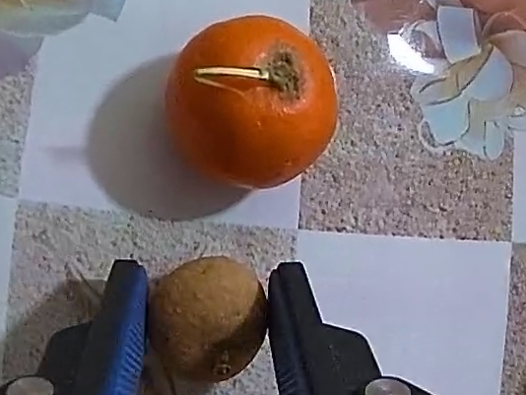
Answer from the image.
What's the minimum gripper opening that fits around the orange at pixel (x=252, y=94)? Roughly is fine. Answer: 35 mm
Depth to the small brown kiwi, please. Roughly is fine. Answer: 112 mm
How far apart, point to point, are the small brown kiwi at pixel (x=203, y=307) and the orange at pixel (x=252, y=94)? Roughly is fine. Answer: 42 mm
